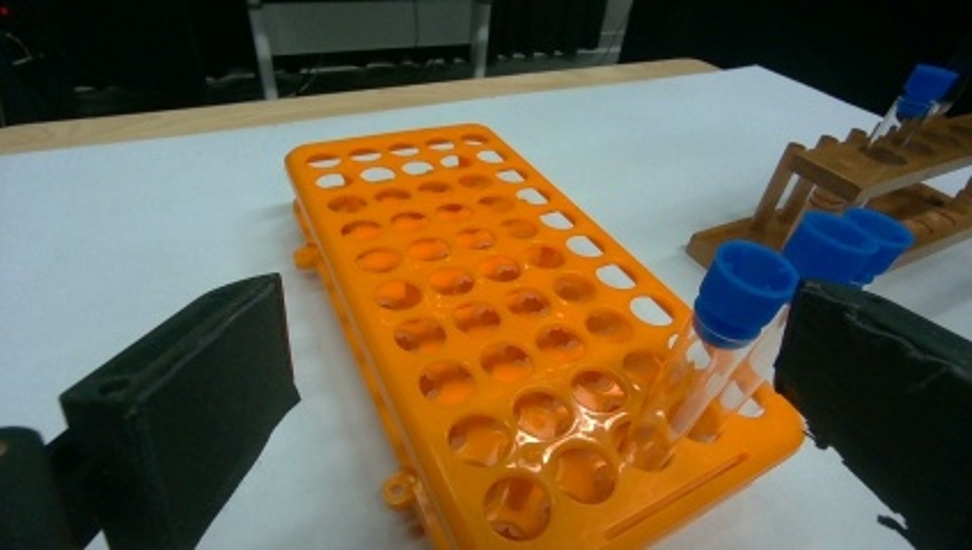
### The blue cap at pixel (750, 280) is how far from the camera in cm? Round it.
about 10 cm

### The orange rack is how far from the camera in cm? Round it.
about 19 cm

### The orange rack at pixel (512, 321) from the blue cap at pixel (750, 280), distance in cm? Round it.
about 10 cm

